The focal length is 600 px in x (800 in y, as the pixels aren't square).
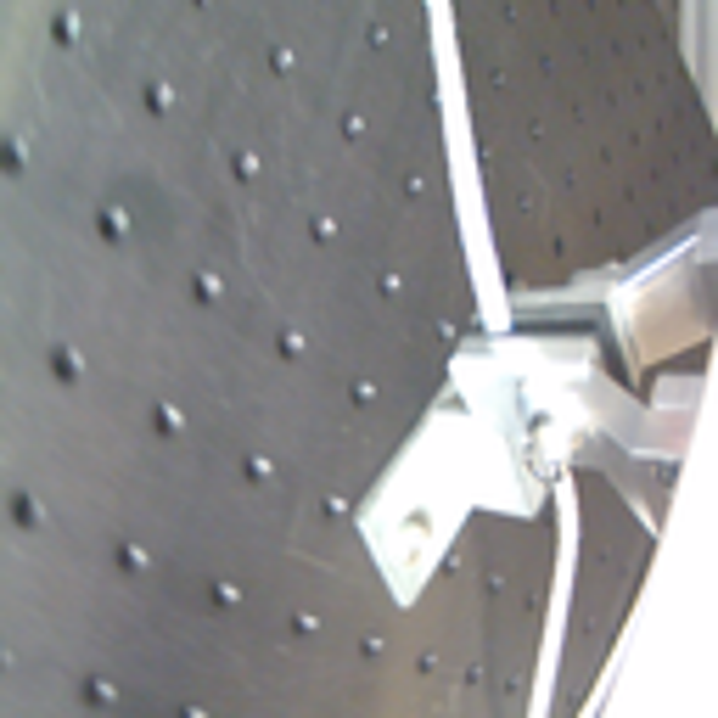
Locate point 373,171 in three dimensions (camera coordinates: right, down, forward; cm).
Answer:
(0.5, -4.1, 16.6)

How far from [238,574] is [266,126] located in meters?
0.084

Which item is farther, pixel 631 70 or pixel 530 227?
pixel 631 70

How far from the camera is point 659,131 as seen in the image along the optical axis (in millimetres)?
285

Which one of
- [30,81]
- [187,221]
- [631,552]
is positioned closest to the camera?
[30,81]

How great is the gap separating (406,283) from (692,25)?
43.0 cm

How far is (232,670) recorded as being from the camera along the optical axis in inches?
5.48

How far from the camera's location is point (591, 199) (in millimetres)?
237

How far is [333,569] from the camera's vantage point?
0.517ft

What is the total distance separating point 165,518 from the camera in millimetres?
130

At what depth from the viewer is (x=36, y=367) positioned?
0.369 ft

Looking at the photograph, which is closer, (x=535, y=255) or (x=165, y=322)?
(x=165, y=322)

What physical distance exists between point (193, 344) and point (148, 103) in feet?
0.143

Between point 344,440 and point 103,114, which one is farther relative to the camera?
point 344,440

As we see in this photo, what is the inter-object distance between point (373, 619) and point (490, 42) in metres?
0.151

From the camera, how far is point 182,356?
5.21 inches

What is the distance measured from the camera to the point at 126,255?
124 millimetres

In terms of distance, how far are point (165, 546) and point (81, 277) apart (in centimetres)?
4.9

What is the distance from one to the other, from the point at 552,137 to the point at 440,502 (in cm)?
11.9

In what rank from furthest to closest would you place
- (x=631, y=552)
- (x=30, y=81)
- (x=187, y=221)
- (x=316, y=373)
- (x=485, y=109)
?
(x=631, y=552) > (x=485, y=109) > (x=316, y=373) > (x=187, y=221) > (x=30, y=81)

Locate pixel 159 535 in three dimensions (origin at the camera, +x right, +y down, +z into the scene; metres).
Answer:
(-0.044, 0.029, 0.129)

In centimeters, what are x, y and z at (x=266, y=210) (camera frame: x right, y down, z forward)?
(-2.2, -2.9, 14.5)

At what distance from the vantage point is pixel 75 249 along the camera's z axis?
11.7 cm
